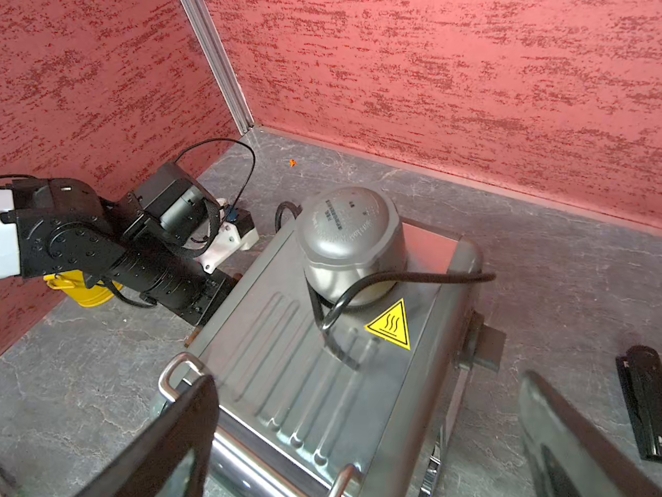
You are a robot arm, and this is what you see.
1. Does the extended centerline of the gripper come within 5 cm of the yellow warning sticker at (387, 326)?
nope
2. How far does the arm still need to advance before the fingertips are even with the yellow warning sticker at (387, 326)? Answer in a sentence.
Ignoring sideways offset, the yellow warning sticker at (387, 326) is ahead of the fingertips along the gripper's axis by 0.110 m.
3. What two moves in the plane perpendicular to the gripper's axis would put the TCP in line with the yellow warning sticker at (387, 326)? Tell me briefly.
The gripper should go 0.015 m right and 0.087 m down.
